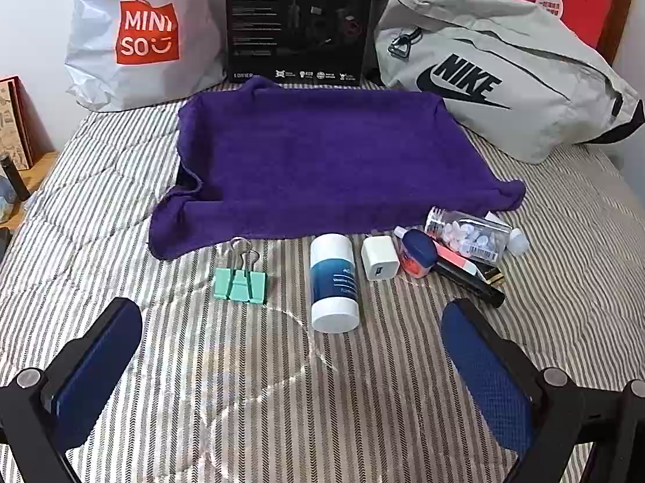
How far off is the purple towel at <273, 160> from the white charger at <380, 258>? Answer in cm. Roughly is fine.
17 centimetres

Who's farther from the camera here, the white Miniso bag at <144, 42> or the white charger at <380, 258>?
the white Miniso bag

the white charger at <380, 258> how wide
Answer in cm. Roughly is fine.
3 centimetres

What distance separates the purple towel at <273, 160> from the camera? Answer in cm. Roughly is fine.
40 centimetres

